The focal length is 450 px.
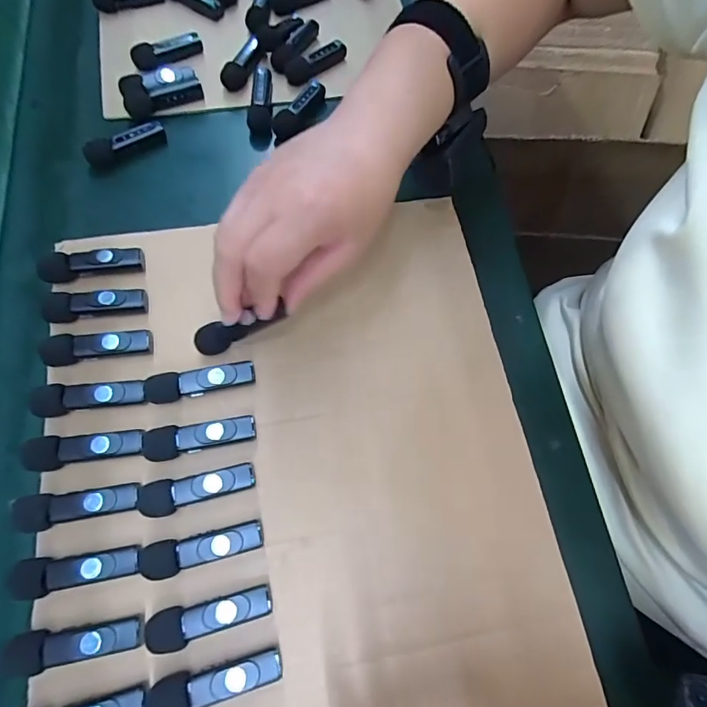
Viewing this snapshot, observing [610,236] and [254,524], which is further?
[610,236]

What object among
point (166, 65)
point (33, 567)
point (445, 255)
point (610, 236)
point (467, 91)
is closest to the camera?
point (33, 567)

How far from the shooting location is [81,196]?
1.175ft

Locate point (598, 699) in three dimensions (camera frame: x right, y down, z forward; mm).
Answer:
(133, 187, 244)

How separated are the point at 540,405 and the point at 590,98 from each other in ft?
1.826

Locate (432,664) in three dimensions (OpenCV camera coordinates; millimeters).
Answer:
(43, 171, 246)

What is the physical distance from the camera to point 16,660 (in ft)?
0.723

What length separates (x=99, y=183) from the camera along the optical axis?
368 millimetres

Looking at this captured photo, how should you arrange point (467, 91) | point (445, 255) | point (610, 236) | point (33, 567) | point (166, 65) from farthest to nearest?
point (610, 236)
point (166, 65)
point (445, 255)
point (467, 91)
point (33, 567)

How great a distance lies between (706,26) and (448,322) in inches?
8.06

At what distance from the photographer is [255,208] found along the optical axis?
232 millimetres

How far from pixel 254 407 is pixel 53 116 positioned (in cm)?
33.6

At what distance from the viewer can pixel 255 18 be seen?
1.411 ft

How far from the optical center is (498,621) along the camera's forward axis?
0.255 m

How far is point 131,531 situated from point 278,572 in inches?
3.39

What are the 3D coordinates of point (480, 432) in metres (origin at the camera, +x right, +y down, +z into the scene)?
(0.080, 0.050, 0.283)

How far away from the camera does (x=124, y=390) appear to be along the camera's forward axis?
273mm

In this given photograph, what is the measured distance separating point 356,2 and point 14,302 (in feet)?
1.410

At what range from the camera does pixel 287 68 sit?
0.413 metres

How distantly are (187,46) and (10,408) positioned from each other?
0.344m

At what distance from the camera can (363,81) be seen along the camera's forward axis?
268 mm

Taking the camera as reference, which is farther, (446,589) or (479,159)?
(479,159)
